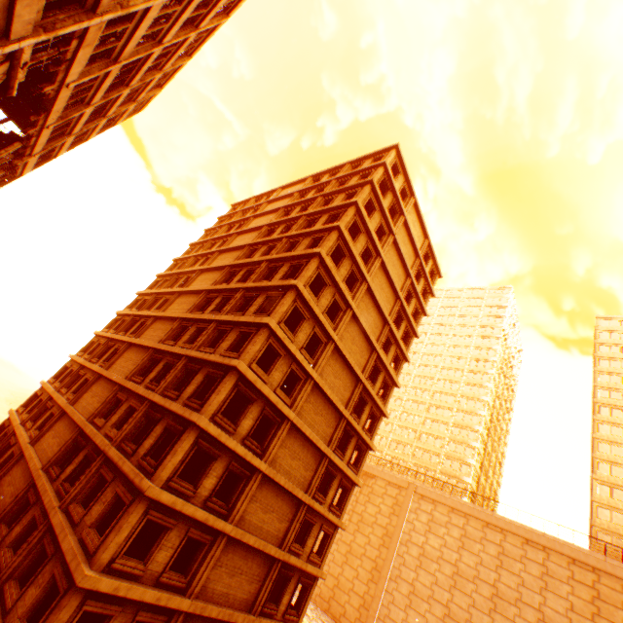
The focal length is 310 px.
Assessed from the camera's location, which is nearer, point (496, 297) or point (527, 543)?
point (527, 543)

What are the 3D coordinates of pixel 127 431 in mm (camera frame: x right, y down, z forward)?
(-9734, 6344, 16438)

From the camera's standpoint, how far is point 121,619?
39.8ft

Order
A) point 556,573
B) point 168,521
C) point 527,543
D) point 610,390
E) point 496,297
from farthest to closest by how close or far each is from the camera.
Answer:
point 496,297
point 610,390
point 527,543
point 556,573
point 168,521

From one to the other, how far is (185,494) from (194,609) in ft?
16.9

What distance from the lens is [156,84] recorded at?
24562 mm

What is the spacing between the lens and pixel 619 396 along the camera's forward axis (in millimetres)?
48000

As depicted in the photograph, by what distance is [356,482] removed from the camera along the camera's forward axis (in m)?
23.6

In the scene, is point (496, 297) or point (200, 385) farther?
point (496, 297)

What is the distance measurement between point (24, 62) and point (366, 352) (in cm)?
2337

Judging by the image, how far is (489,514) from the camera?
38125 millimetres

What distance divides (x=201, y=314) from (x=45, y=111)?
13.4 m

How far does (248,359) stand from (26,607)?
1212 cm

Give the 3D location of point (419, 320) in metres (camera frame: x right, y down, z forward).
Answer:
(11.14, 0.96, 32.25)

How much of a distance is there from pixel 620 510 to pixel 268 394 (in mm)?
51758

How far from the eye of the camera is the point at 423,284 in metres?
33.1

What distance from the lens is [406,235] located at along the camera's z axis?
1179 inches

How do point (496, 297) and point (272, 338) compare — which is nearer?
point (272, 338)

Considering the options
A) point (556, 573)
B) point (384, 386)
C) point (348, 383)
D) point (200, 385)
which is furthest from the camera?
point (556, 573)

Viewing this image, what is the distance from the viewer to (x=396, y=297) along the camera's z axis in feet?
93.7

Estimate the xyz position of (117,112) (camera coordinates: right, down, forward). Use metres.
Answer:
(-15.01, -15.39, 24.08)

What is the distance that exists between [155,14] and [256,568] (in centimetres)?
2705

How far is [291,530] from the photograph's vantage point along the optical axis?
18750 millimetres
